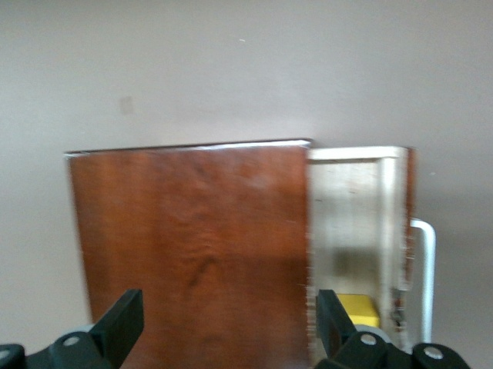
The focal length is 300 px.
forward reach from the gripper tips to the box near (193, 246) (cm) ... 14.0
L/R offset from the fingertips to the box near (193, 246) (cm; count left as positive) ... 4.6
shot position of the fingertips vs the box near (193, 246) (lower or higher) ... lower
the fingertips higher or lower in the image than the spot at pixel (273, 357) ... higher
